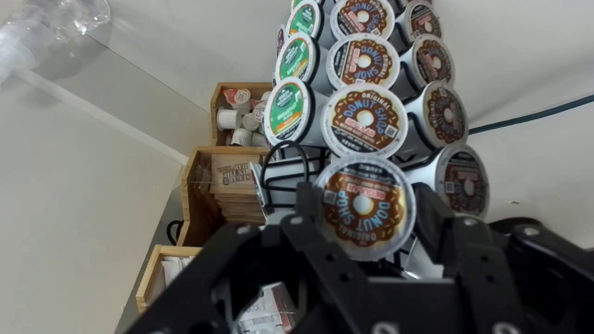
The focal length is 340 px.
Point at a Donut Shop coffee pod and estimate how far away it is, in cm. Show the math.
Location: (363, 220)
Edge pixels: (359, 156), (374, 261)
Size in pixels = sqrt((374 - 359)**2 + (261 - 156)**2) = 106 px
Real size ~ 5.0 cm
Distance from the camera = focal length * real size / size in pixels = 340 * 5.0 / 106 = 16.0 cm
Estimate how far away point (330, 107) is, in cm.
20.4
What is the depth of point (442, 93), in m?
0.238
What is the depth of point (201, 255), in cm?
10.3
